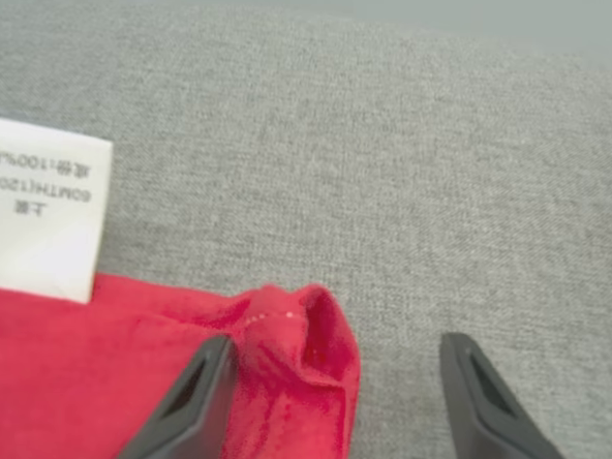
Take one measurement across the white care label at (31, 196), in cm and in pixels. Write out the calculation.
Physical size ≈ 3.2 cm
Endpoints: (15, 290), (43, 127)
Size in the image = √((43 − 15)² + (290 − 127)²) = 165 px
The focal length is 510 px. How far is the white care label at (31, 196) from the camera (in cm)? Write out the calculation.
Depth = focal length × physical size / size in the image = 510 × 3.2 / 165 = 9.9 cm
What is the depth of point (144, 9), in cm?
19.5
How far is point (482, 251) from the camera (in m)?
0.133
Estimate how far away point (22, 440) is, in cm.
8.9
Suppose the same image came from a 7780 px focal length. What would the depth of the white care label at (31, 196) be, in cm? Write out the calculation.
Depth = focal length × physical size / size in the image = 7780 × 3.2 / 165 = 150.9 cm
